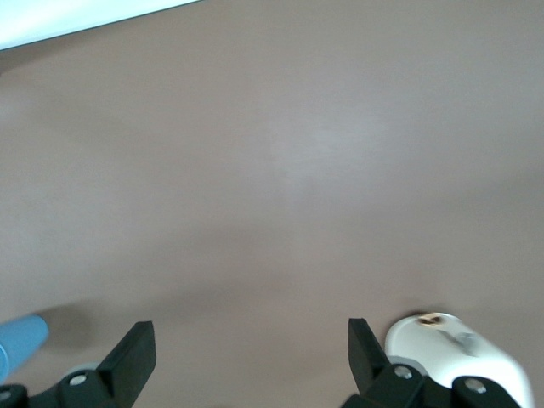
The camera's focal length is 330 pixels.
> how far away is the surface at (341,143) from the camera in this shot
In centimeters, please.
56 cm
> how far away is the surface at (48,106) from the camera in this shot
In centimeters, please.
54 cm
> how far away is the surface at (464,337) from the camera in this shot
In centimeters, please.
48 cm
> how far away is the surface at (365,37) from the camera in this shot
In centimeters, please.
55 cm
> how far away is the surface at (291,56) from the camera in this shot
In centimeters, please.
55 cm
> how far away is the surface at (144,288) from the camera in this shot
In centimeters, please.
56 cm
